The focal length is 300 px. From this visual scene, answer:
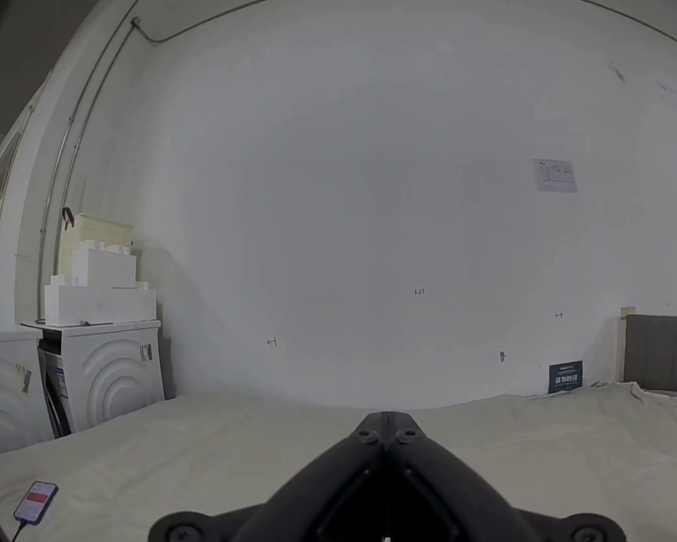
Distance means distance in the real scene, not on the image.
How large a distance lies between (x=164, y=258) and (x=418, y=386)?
1425mm

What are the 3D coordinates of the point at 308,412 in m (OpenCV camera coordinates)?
(-0.127, 0.534, 1.045)

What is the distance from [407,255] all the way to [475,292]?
0.319m

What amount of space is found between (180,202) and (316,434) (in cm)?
134.4

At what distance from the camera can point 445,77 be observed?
1.208 meters

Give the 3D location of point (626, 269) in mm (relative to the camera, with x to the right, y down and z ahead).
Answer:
(1318, -26, 916)

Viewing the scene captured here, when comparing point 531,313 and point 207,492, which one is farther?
point 531,313

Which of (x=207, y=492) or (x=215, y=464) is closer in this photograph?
(x=207, y=492)

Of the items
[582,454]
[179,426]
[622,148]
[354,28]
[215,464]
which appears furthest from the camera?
[354,28]

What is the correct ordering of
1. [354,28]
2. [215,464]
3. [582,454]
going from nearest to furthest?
[582,454], [215,464], [354,28]

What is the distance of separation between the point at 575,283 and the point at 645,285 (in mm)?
454

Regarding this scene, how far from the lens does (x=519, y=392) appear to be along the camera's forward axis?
3.251ft

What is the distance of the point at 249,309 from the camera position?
4.260 ft

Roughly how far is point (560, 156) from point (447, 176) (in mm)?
587

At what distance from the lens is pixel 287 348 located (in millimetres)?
1236

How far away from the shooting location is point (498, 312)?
1.056 metres

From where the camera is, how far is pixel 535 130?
1.086m

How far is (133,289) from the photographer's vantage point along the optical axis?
3.970ft

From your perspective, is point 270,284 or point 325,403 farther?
point 270,284

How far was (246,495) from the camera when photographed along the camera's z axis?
1.632 ft

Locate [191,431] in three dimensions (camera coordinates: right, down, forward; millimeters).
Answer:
(-501, 507, 808)

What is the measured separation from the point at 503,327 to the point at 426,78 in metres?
1.239

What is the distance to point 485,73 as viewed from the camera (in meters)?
1.168
